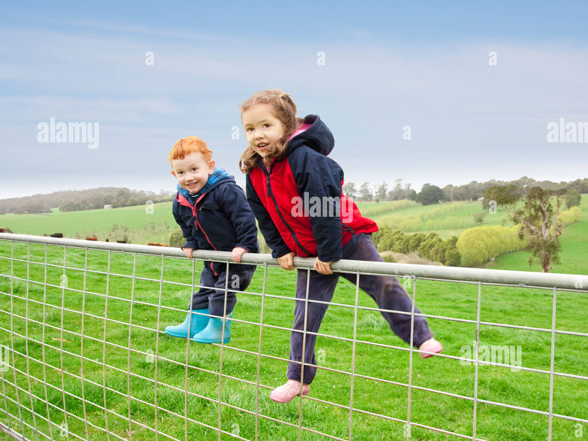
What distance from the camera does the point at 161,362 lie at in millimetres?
5067

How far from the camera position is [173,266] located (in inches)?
385

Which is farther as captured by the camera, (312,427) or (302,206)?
(312,427)

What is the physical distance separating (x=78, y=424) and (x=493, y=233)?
18.0 metres

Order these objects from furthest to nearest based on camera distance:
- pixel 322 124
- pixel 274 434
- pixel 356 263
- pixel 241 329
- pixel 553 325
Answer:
pixel 241 329 → pixel 274 434 → pixel 322 124 → pixel 356 263 → pixel 553 325

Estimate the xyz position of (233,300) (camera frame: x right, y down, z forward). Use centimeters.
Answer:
(-35, 46, 309)

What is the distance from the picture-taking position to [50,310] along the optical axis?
772cm

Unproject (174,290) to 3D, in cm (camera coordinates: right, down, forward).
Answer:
(-240, 141, 1087)

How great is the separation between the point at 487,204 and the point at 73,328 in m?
17.7

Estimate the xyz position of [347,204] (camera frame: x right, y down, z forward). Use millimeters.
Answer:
(261, -78, 2594)

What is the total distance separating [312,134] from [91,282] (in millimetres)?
8964

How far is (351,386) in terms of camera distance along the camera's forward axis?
81.6 inches

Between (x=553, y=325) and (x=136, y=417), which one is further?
(x=136, y=417)

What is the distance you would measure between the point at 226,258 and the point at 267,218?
11.5 inches

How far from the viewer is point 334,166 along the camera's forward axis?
8.24 ft

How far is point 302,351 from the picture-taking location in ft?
7.75

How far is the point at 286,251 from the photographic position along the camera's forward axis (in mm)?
2557

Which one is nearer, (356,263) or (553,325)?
(553,325)

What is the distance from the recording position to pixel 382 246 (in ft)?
58.8

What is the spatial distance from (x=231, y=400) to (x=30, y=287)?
6577 mm

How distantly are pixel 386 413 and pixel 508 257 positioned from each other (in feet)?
58.9

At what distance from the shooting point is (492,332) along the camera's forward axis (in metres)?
8.36

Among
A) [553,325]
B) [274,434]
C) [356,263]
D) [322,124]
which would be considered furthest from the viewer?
[274,434]
